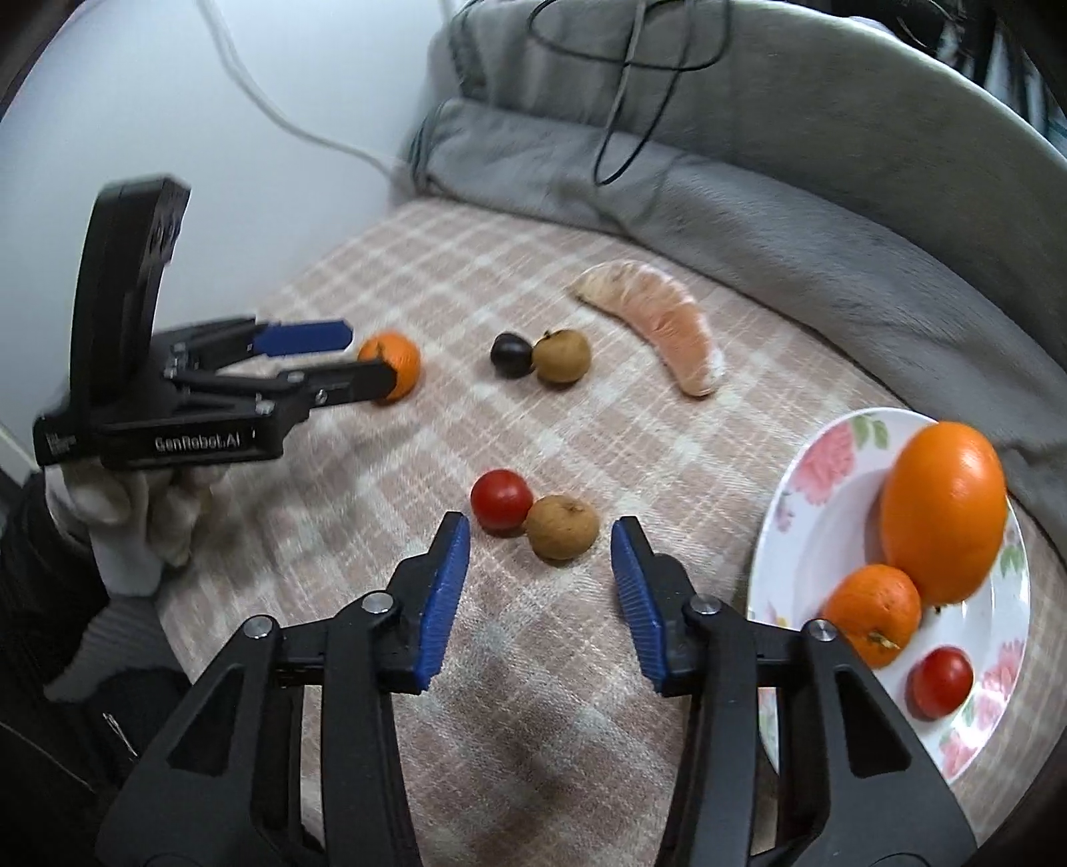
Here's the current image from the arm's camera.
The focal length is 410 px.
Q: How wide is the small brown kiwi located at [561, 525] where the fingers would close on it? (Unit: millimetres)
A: Around 28 millimetres, I'd say.
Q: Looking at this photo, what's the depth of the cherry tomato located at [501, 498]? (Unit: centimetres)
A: Looks like 16 centimetres.
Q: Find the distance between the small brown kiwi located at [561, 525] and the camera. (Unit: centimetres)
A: The small brown kiwi located at [561, 525] sits about 15 centimetres away.
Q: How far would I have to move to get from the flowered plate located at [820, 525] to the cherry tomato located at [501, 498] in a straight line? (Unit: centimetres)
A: Approximately 13 centimetres.
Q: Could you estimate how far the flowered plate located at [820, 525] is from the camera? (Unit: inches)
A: I'd estimate 5 inches.
